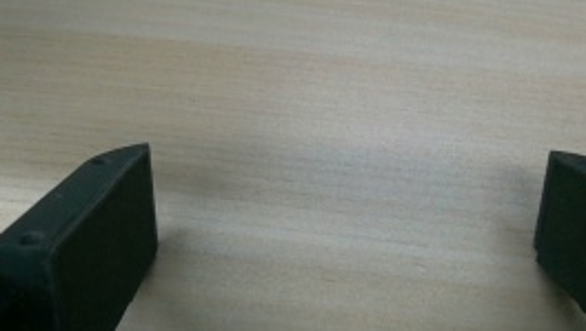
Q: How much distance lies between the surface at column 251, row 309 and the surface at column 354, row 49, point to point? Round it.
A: 4 inches.
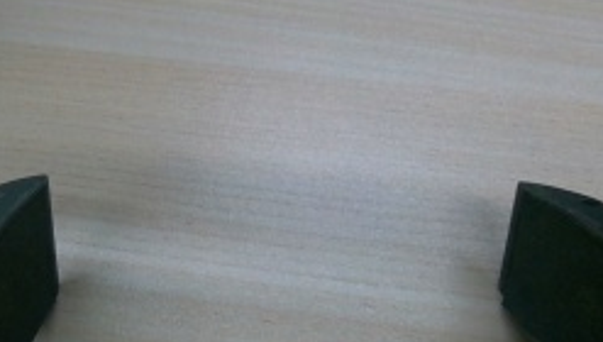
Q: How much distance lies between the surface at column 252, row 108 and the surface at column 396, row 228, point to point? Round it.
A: 2 inches.
